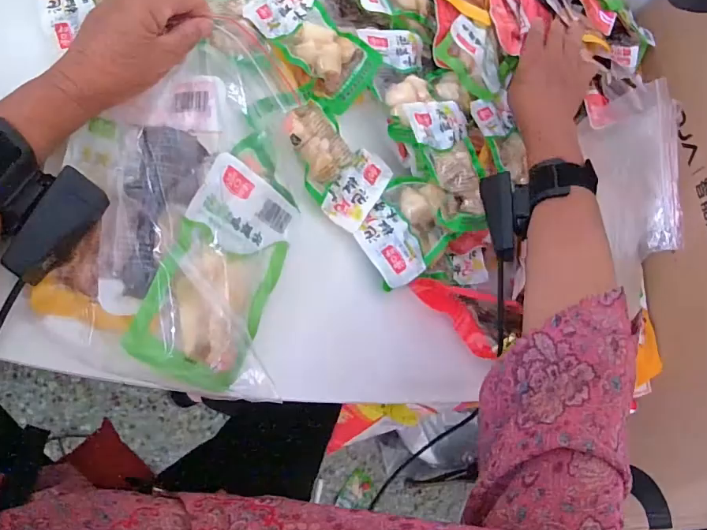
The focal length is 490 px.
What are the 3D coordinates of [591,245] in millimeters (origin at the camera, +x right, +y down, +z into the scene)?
(181, -9, 336)

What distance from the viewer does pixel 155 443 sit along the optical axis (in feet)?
3.121

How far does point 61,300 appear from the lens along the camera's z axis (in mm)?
240

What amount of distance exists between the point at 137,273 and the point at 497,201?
284 mm

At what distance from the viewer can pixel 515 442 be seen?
0.267 meters

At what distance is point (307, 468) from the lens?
0.617m

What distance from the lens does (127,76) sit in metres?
0.244

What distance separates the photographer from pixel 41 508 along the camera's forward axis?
0.851 ft

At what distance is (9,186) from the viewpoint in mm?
205

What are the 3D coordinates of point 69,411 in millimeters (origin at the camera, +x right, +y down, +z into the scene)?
(-561, 324, 840)

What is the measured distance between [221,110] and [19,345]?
0.202 metres

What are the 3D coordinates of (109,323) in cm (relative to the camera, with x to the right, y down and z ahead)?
(-13.3, 3.6, 24.4)

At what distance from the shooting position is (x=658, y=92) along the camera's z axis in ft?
1.520

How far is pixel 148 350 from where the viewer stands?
0.255 metres
